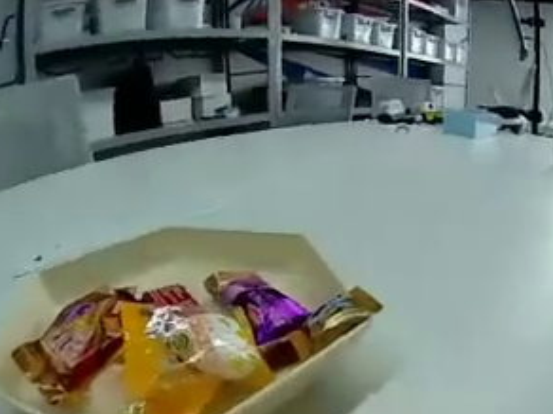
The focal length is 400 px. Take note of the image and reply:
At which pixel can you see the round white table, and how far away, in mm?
(540, 324), 211 mm

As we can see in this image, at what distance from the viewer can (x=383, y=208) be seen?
44.6cm

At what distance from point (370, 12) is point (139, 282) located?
12.969 ft

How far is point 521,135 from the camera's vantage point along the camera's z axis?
148.2 centimetres

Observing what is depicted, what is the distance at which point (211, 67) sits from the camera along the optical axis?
279.8cm

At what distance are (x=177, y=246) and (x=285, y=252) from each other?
0.087 metres

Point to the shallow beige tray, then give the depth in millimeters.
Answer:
[260, 252], 281 millimeters

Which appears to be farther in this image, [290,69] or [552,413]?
[290,69]

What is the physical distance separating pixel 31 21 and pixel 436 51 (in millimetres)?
3606

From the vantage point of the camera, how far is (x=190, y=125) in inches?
89.12

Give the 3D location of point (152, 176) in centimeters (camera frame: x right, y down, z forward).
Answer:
(-21.6, -5.8, 67.9)

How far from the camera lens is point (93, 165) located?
904mm

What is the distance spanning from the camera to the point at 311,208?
449mm

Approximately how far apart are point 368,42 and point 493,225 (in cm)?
300.7

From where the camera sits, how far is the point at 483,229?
378mm

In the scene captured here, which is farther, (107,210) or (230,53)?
(230,53)

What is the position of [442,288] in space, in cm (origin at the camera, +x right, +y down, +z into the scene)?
(11.9, 5.6, 26.5)

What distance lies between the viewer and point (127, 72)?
7.793ft

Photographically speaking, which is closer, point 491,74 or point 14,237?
point 14,237
